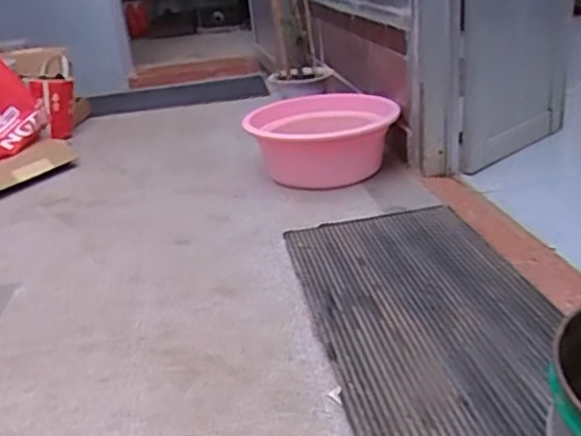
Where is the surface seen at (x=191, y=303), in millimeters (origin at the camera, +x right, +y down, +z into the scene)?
(-197, 169, 1208)

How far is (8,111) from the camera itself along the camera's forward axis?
2102 mm

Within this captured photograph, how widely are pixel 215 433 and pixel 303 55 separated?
1761 millimetres

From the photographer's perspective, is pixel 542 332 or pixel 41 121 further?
pixel 41 121

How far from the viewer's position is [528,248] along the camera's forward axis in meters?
1.220

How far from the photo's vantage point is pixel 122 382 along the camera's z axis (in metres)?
1.029

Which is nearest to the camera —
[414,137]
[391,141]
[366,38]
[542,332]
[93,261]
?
[542,332]

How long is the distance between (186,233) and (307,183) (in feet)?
1.179

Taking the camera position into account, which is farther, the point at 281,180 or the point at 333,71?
the point at 333,71

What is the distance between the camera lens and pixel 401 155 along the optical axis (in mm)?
1846

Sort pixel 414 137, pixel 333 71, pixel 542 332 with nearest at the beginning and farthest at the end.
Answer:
pixel 542 332
pixel 414 137
pixel 333 71

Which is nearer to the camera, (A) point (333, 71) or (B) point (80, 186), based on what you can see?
(B) point (80, 186)

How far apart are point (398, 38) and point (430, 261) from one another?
0.836 m

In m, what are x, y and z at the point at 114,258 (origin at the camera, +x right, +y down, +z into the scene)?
(-0.421, 0.096, 1.452)

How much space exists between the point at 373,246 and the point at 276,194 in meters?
0.494

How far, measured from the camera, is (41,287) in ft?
4.606

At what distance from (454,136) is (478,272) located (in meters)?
0.716

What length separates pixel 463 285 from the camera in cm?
118.5

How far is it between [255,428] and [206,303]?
363 millimetres

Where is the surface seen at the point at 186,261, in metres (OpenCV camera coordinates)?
(-0.234, 0.097, 1.365)

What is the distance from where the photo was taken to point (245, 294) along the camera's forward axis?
4.063 feet

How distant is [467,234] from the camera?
4.333 ft

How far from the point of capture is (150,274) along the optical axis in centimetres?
132.0
